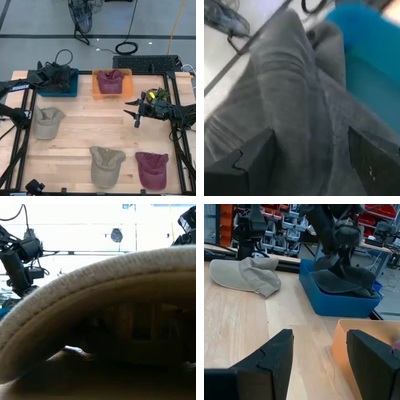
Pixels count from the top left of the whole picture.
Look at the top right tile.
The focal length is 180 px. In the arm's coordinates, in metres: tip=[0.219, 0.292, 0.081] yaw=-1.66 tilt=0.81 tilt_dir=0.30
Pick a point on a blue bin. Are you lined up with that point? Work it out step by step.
Blue bin: at (379, 60)
Where the gripper would land if lowered straight down: (310, 130)
Gap right in the picture: about 0.056 m
Gap up in the picture: about 0.079 m
Picture right, in the arm's axes = (cos(yaw), sin(yaw)) = (cos(-1.66), sin(-1.66)) = (-0.089, -0.996)
Picture up, in the arm's axes = (-sin(yaw), cos(yaw)) = (0.996, -0.089)
Move = gap right * picture right + gap up * picture up = 0.056 * (-0.089, -0.996) + 0.079 * (0.996, -0.089) = (0.074, -0.063) m
Target = tip + move = (0.219, 0.292) + (0.074, -0.063) = (0.293, 0.229) m
Length of the move = sqrt(0.074^2 + (-0.063)^2) = 0.097 m
Lined up (within 0.02 m)? 0.097 >= 0.02, so no
